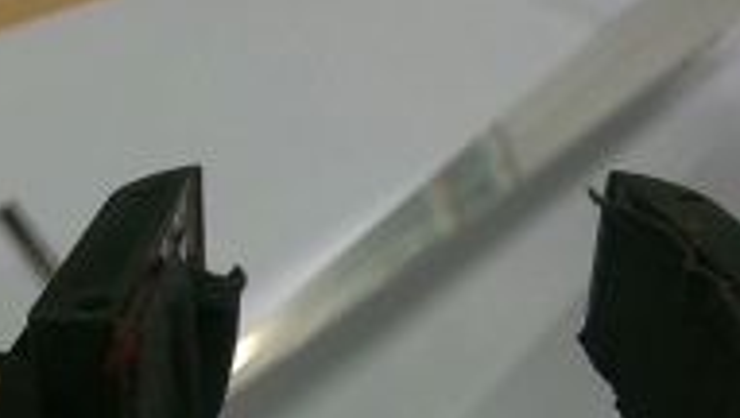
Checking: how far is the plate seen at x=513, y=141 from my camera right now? 32.4 centimetres.
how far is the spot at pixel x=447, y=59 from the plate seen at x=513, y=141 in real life 5.5 centimetres.
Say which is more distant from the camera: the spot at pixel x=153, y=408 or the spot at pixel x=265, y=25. The spot at pixel x=265, y=25.
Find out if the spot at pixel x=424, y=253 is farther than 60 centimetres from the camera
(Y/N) N.
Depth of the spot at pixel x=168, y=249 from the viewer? 8.9 centimetres.
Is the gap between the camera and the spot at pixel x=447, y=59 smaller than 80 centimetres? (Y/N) Y.
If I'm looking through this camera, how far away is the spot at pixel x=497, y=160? 31.3 centimetres.
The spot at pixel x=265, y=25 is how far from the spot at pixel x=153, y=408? 29.6 centimetres.
